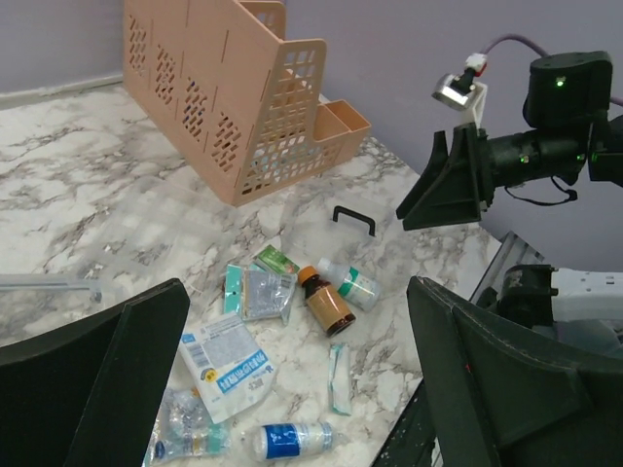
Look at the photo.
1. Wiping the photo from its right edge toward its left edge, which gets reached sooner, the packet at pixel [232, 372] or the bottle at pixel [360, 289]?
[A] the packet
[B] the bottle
[B] the bottle
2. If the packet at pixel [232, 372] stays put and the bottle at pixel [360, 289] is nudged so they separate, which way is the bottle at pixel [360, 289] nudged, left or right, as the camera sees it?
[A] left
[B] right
[B] right
